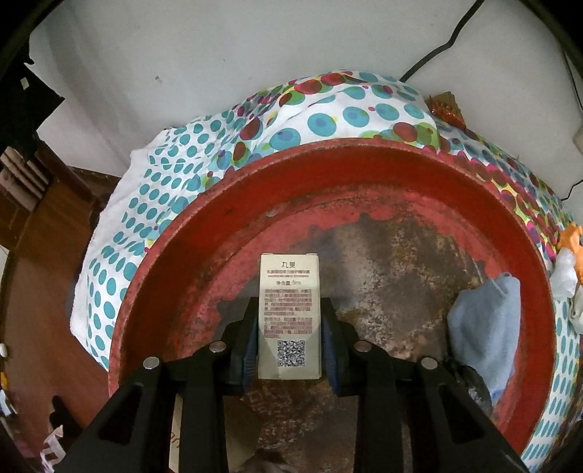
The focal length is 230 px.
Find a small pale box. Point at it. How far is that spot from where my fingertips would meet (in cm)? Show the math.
Where the fingertips would meet: at (290, 305), depth: about 13.1 cm
Small pale box: at (290, 317), depth: about 10.0 cm
Forward = object depth - fingertip depth = 10.0 - 13.1 = -3.1 cm
Right of the fingertips: about 0.0 cm
Down from the fingertips: about -0.3 cm
Distance = sqrt(forward^2 + right^2 + down^2) = sqrt((-3.1)^2 + 0.0^2 + (-0.3)^2) = 3.1 cm
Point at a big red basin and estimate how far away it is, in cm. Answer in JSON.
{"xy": [364, 153], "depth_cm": 13.5}
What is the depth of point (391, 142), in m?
0.133
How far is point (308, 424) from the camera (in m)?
0.102
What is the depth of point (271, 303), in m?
0.102
